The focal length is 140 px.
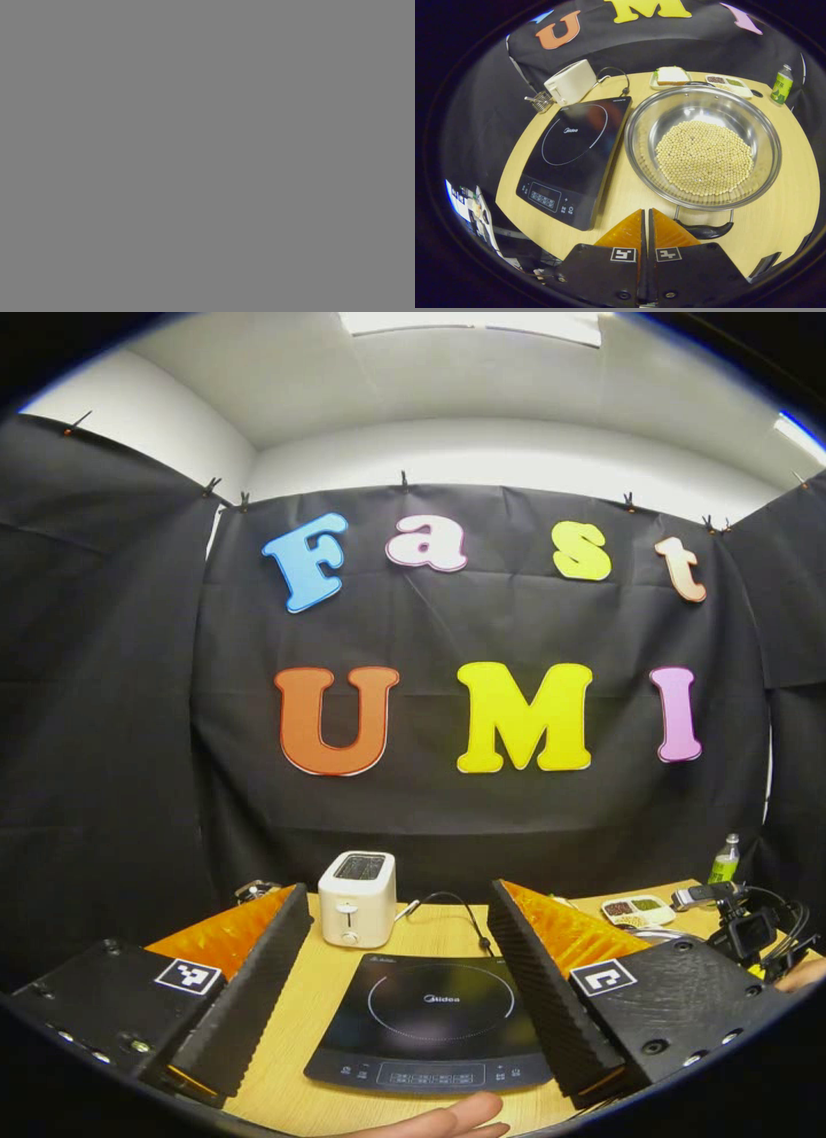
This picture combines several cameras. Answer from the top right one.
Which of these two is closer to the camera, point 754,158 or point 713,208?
point 713,208

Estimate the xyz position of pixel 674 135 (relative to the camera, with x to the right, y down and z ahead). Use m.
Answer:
(0.113, -0.046, 0.274)

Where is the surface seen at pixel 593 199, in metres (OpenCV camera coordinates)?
(-0.046, 0.083, 0.213)

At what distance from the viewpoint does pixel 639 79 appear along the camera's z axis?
0.507m

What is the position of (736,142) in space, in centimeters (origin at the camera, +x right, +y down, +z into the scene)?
(23.9, -3.1, 21.3)

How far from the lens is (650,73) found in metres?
0.518

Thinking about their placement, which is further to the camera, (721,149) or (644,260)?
(721,149)

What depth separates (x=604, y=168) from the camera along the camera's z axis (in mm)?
239

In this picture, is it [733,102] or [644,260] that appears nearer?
[644,260]

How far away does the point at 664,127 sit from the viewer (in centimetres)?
28.4

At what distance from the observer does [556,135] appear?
0.337m

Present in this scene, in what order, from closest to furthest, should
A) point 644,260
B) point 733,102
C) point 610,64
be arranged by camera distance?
point 644,260, point 733,102, point 610,64

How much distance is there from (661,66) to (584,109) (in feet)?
1.659

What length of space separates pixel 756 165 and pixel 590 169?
1.036 ft

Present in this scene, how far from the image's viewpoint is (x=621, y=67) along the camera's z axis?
0.607 metres

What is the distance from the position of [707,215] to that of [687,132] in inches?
7.73

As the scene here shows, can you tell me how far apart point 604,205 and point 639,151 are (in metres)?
0.139

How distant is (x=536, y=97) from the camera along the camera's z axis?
0.521 metres

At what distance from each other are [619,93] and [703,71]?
484 millimetres

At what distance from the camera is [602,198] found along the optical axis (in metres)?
0.267

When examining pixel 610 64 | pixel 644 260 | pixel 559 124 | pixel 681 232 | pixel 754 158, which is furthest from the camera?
pixel 610 64

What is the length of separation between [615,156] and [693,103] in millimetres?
228

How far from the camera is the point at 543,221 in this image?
0.920ft
